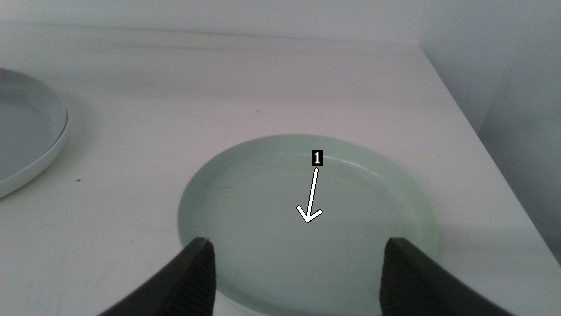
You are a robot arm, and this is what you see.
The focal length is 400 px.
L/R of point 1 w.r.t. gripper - Right
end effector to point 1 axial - 17cm
